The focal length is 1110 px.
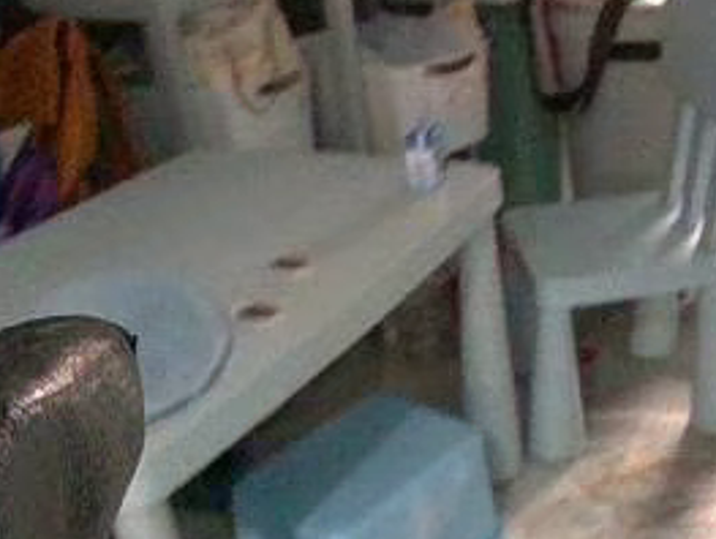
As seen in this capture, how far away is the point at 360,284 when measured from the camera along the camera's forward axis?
112.6 centimetres

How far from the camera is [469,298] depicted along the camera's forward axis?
1.415 meters

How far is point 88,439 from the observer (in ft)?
0.298

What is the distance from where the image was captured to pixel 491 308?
141.9 centimetres

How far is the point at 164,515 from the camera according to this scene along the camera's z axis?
2.999 ft
